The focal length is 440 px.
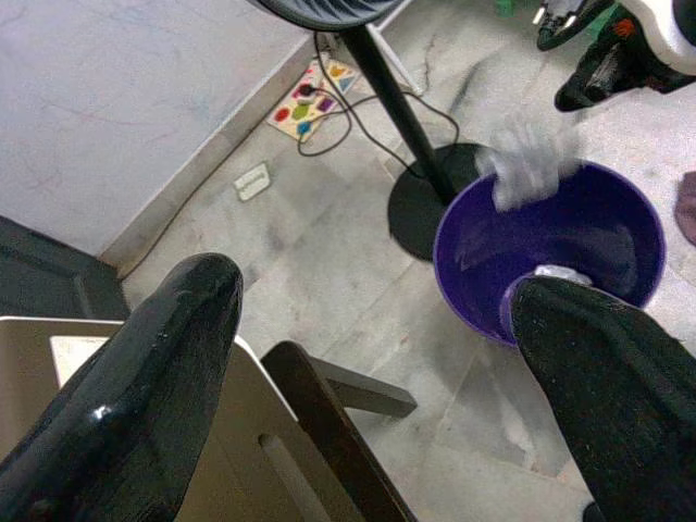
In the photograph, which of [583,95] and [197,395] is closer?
[197,395]

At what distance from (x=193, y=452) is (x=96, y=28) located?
3.838ft

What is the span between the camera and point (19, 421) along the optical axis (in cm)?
22.9

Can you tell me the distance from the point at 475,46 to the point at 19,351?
114.3cm

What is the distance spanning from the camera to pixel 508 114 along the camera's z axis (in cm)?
98.2

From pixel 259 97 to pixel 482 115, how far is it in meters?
0.638

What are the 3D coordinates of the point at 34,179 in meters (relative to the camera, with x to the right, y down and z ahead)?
(-0.774, -0.200, 1.076)

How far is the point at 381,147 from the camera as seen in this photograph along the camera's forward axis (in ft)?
3.579

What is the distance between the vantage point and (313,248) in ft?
3.524

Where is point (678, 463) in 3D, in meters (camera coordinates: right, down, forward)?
(0.044, 0.027, 0.059)

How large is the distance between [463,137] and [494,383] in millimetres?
549

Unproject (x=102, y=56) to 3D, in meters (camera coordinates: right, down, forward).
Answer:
(-0.565, -0.470, 1.002)

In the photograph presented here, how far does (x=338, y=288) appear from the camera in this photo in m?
1.000

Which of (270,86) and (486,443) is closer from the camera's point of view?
(486,443)

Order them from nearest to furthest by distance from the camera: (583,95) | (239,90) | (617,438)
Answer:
(617,438), (583,95), (239,90)

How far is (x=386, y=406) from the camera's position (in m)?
0.705

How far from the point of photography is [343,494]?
316mm

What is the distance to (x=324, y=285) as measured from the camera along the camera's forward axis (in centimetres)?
101.9

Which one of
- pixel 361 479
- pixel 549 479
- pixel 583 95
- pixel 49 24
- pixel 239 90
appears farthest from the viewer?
pixel 239 90

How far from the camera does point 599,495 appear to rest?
7.5cm

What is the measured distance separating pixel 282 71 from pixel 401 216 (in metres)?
0.615

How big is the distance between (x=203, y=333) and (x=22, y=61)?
1168 millimetres
